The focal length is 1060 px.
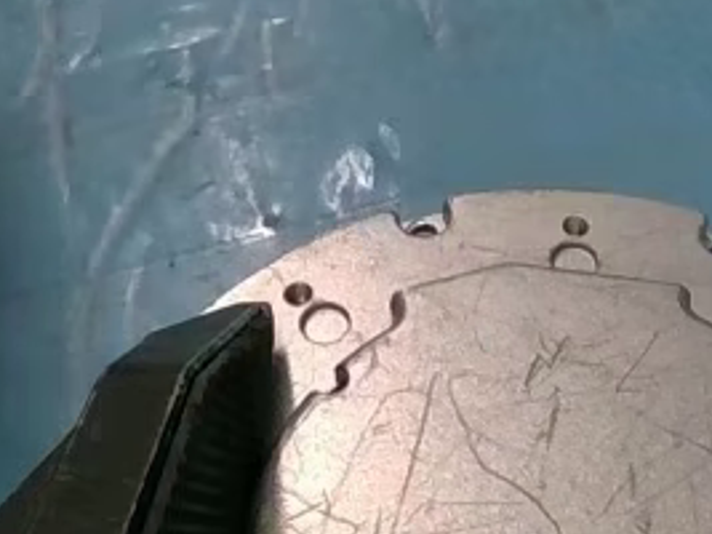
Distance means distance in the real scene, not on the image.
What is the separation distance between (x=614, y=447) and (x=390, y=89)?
0.389 feet

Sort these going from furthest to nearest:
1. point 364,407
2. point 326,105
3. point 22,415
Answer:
1. point 326,105
2. point 22,415
3. point 364,407

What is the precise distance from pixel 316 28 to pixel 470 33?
3.1cm

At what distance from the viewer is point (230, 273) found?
0.568 ft

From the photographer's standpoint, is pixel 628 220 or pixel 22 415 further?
pixel 22 415

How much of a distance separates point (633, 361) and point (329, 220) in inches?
3.57

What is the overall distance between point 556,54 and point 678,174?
0.036 meters

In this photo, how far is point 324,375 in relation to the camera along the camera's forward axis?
0.096 m

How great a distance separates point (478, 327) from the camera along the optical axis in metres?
0.098

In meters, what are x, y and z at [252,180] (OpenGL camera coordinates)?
(-0.018, 0.015, -0.186)

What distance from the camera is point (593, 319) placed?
3.84 inches

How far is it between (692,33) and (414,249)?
0.113 meters

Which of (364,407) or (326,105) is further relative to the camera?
(326,105)

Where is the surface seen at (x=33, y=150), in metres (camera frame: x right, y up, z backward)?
(-0.059, 0.022, -0.198)

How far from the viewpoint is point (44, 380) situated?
167mm

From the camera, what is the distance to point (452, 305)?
100 millimetres

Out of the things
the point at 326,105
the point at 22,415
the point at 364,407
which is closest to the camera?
the point at 364,407

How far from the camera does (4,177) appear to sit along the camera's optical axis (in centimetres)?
19.5

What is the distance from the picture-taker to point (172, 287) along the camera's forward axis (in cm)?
17.4

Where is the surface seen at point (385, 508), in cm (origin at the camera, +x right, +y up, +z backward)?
(0.3, -1.9, -8.5)

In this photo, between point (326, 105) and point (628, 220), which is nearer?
point (628, 220)

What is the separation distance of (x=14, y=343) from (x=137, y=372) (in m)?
0.095

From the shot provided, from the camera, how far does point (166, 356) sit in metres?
0.087
